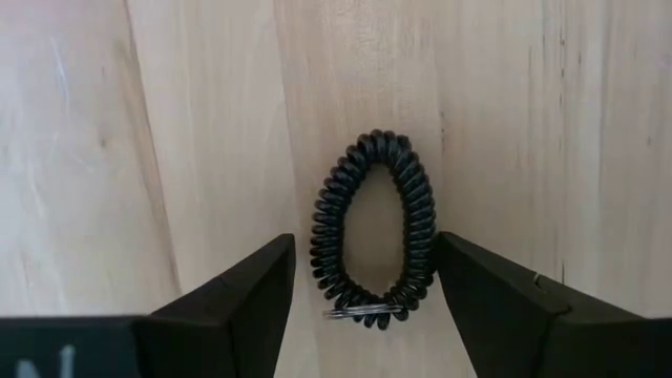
What distance is the black spring keychain at (x=383, y=147) from the robot's fingertips? Use centimetres. A rough figure will do.
3

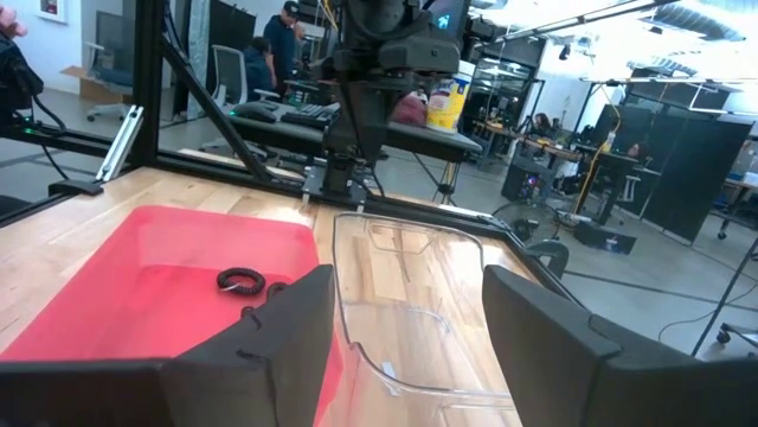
What distance is the red tray at (x=140, y=306) from the robot's fingertips? Use centimetres. A rough figure will do.
34

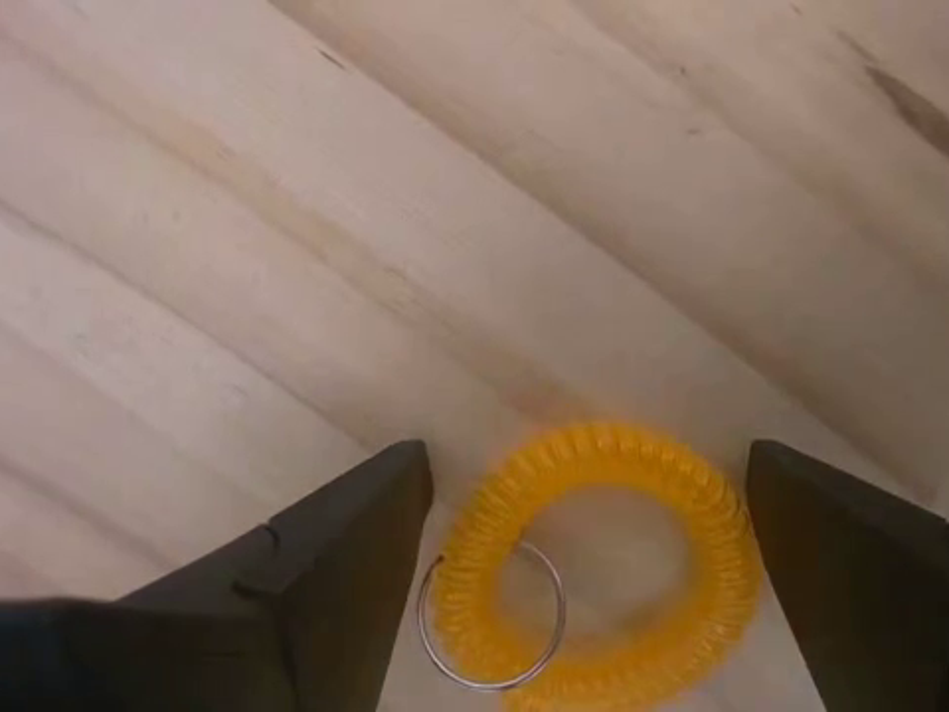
What distance is the orange spring keychain at (x=633, y=673) from the robot's fingertips? Use centimetres. A rough figure will do.
3

